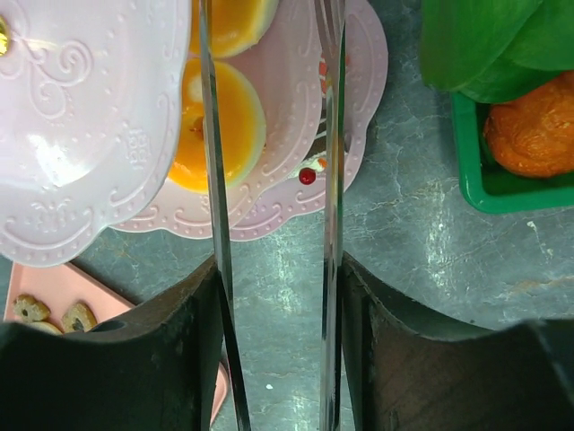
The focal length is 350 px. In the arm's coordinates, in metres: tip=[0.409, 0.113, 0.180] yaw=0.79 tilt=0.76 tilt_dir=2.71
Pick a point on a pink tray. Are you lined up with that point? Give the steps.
Pink tray: at (37, 282)
Spot straight below the gripper: (341, 202)
Error right in the picture ≈ -0.379 m
Error up in the picture ≈ -0.115 m
Picture right, in the arm's axes = (cos(yaw), sin(yaw)) = (cos(0.79), sin(0.79)) = (0.704, 0.710)
Picture up, in the arm's axes = (-sin(yaw), cos(yaw)) = (-0.710, 0.704)
Move = error right × picture right + error up × picture up = -0.379 × (0.704, 0.710) + (-0.115) × (-0.710, 0.704) = (-0.185, -0.350) m
Goal = tip + move = (0.409, 0.113) + (-0.185, -0.350) = (0.224, -0.237) m
Length of the move = √((-0.185)² + (-0.350)²) = 0.396 m
Lined up (within 0.02 m)? 0.396 ≥ 0.02, so no
